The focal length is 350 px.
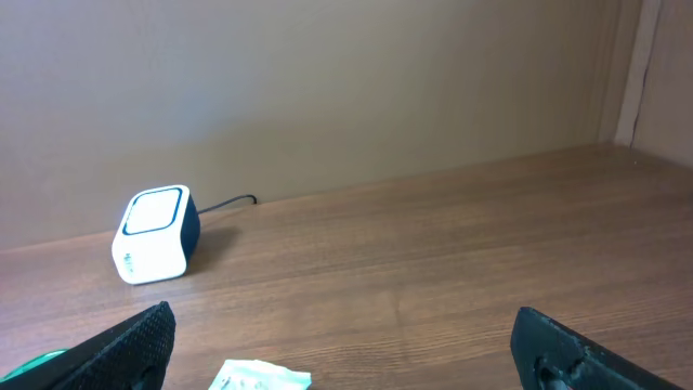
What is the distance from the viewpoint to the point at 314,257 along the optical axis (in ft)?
1.48

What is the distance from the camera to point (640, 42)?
0.56 metres

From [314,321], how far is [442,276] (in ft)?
0.47

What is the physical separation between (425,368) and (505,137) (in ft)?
1.53

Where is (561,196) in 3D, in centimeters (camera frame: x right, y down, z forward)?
(30.7, 0.4, 49.0)

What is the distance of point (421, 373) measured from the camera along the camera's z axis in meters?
0.28

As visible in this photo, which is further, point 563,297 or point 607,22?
point 607,22

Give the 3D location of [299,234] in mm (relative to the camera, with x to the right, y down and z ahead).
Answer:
(-64, 59, 511)

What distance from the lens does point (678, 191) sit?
1.501 ft

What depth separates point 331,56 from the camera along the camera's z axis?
539 millimetres

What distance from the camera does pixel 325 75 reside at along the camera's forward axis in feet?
1.80

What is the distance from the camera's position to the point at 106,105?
1.785 feet

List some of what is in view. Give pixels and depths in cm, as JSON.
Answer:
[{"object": "scanner", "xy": [155, 234], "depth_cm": 44.8}]

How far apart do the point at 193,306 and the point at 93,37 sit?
41.4cm

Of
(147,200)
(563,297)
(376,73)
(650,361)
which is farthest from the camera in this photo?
(376,73)

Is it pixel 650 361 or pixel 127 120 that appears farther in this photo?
pixel 127 120

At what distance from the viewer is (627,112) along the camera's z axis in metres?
0.60

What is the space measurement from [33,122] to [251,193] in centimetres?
35.2
